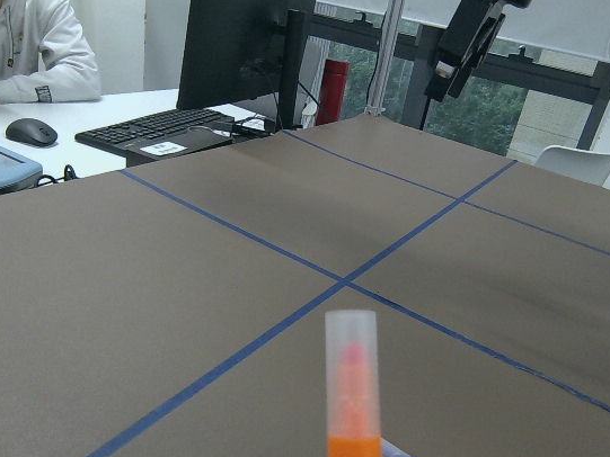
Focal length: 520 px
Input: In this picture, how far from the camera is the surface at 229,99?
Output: About 111.4 cm
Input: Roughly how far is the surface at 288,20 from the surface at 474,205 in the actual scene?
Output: About 59.4 cm
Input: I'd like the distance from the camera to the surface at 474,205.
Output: About 89.7 cm
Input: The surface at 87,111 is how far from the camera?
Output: About 133.8 cm
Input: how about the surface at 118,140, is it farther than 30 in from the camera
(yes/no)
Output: Yes
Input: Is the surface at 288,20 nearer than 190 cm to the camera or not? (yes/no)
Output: Yes
